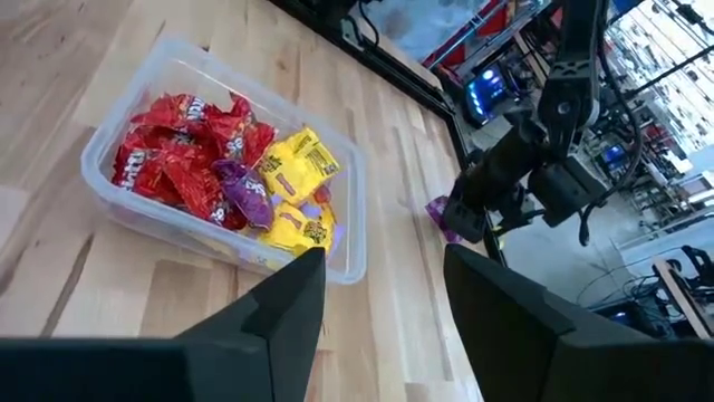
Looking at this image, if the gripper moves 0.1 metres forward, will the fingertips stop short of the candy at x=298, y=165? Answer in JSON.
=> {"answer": true}
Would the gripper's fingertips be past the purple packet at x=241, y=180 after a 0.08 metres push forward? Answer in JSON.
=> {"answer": false}
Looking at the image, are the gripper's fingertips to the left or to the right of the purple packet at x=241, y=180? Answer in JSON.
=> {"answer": "right"}
